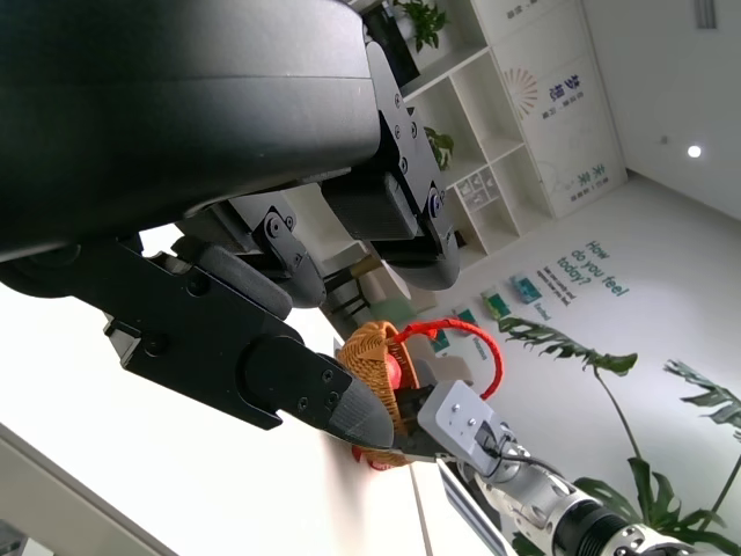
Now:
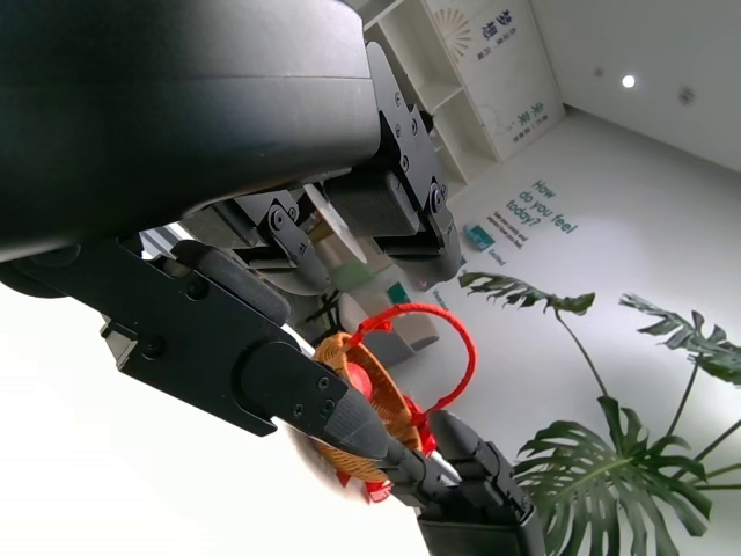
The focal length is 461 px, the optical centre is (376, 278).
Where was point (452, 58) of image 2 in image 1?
[517, 115]
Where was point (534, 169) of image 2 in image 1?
[589, 229]
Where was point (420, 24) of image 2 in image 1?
[490, 81]
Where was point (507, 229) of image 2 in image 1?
[556, 285]
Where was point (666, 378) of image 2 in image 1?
[712, 458]
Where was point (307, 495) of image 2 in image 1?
[320, 449]
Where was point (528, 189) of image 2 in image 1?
[581, 248]
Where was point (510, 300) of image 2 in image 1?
[547, 350]
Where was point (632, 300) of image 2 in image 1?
[678, 367]
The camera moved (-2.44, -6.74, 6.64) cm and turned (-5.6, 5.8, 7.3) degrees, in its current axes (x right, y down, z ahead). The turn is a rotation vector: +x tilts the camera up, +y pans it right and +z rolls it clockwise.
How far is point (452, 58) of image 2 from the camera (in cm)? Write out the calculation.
Same point in image 1: (517, 115)
Lens distortion: small
Without the rotation = (517, 115) rotated by (5.6, -5.8, -7.3) degrees = (447, 53)
Disparity in x = 447 - 452 = -5 px, too small to triangulate
Depth ≈ 351.8 cm
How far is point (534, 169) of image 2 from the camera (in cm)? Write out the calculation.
Same point in image 1: (589, 229)
Lens distortion: small
Without the rotation = (589, 229) rotated by (5.6, -5.8, -7.3) degrees = (528, 162)
Disparity in y = 162 - 169 = -7 px, too small to triangulate
Depth ≈ 382.3 cm
